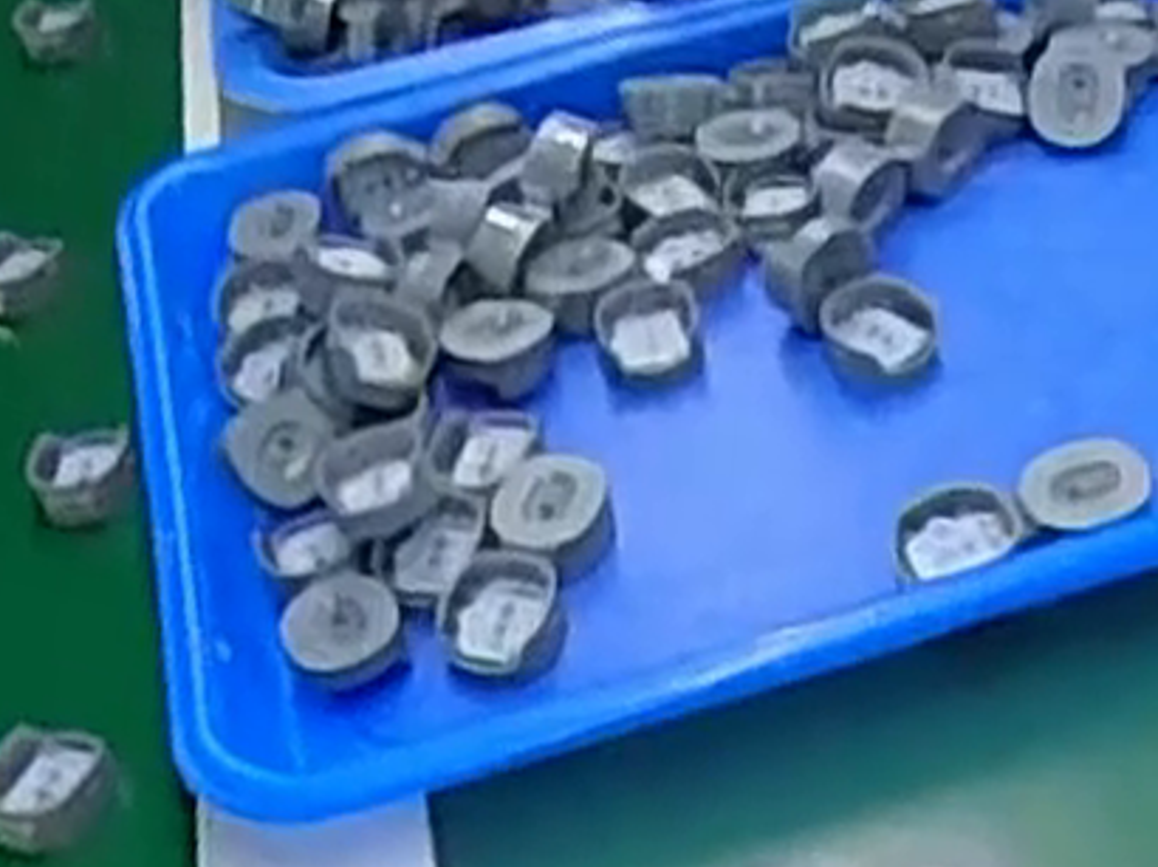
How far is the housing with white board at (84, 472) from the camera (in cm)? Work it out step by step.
Endpoints: (23, 475), (132, 475)
True size ≈ 2.8 cm
Size in pixels = 132 − 23 = 109 px
Focal length ≈ 2250 px
Distance = focal length × true size / size in pixels = 2250 × 2.8 / 109 = 57.8 cm
